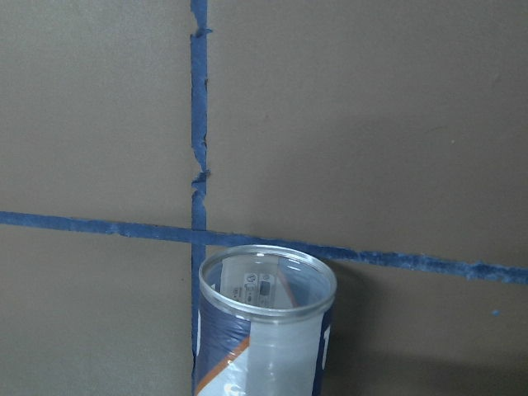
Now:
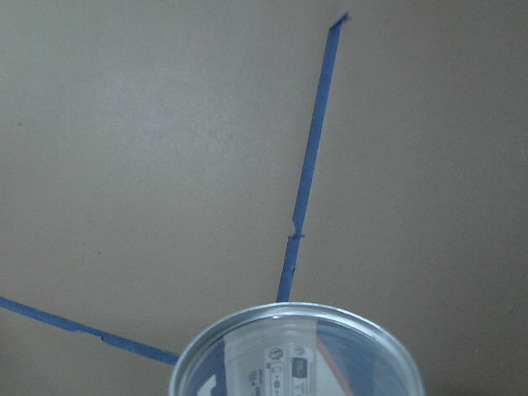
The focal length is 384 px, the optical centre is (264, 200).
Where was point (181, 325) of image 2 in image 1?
[81, 184]
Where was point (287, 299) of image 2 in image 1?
[205, 124]
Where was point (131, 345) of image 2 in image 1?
[29, 220]
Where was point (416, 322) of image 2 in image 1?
[372, 123]
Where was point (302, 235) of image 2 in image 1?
[209, 31]
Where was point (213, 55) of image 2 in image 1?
out of view
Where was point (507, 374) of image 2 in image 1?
[489, 167]
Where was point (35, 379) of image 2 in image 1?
out of view
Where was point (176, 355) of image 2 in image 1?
[86, 221]
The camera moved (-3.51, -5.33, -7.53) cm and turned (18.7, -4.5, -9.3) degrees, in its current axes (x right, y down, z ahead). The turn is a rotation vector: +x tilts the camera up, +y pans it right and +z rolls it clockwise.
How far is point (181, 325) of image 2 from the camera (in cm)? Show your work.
Same point in image 1: (81, 184)
Lens distortion: small
With the camera's turn undone = (81, 184) rotated by (-18.7, 4.5, 9.3) degrees = (107, 283)
Parallax in x = 107 - 181 = -74 px
Pixels from centre = 107 - 264 = -157 px
Depth = (focal length * move right - pixels from centre * move ahead) / parallax = (384 * (-3.51) - (-157) * (-7.53)) / (-74) = (-1347.84 - 1182.21) / (-74) = -2530.05 / (-74) = 34.2 cm
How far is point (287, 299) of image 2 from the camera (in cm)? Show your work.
Same point in image 1: (205, 124)
Lens distortion: small
With the camera's turn undone = (205, 124) rotated by (-18.7, 4.5, 9.3) degrees = (239, 244)
Parallax in y = 244 - 299 = -55 px
Pixels from centre = 244 - 200 = 44 px
Depth = (focal length * move down - pixels from centre * move ahead) / parallax = (384 * (-5.33) - 44 * (-7.53)) / (-55) = (-2046.72 - (-331.32)) / (-55) = -1715.4 / (-55) = 31.2 cm
